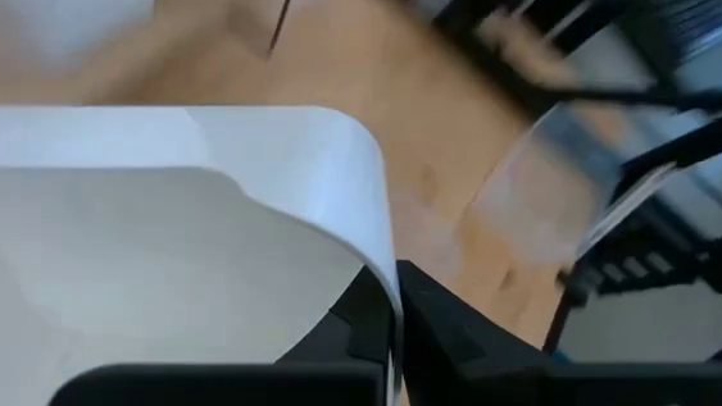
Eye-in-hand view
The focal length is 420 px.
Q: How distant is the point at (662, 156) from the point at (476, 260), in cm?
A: roughly 40.4 cm
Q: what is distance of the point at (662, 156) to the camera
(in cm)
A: The camera is 69.8 cm from the point at (662, 156).
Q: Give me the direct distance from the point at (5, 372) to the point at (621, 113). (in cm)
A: It's about 94.9 cm.
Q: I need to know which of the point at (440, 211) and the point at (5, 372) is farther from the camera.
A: That's the point at (440, 211).
